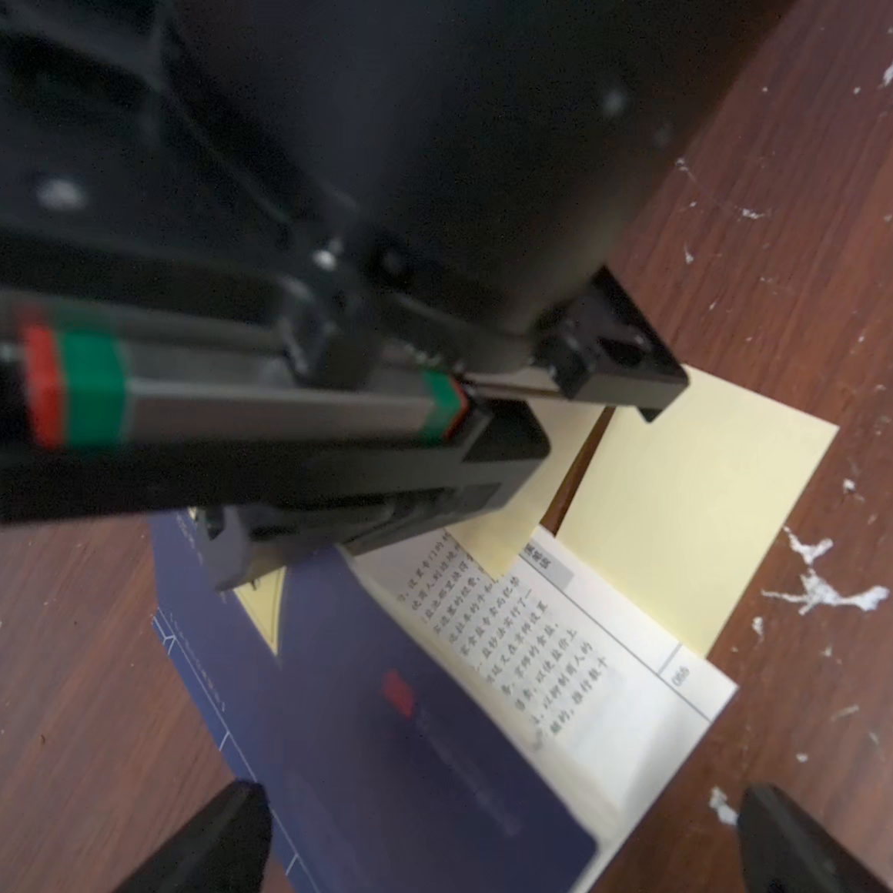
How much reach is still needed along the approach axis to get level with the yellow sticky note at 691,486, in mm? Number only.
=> 72
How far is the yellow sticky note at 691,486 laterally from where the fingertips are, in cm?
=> right: 5.5
